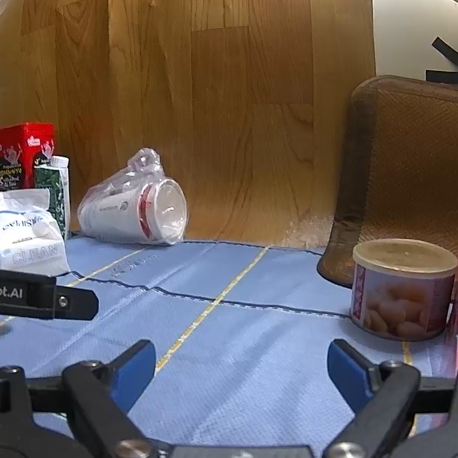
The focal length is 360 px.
From the image, the width of the plastic bag at (x=139, y=205) is estimated at 13.3cm.
The distance from the camera to the red box is 46.1cm.
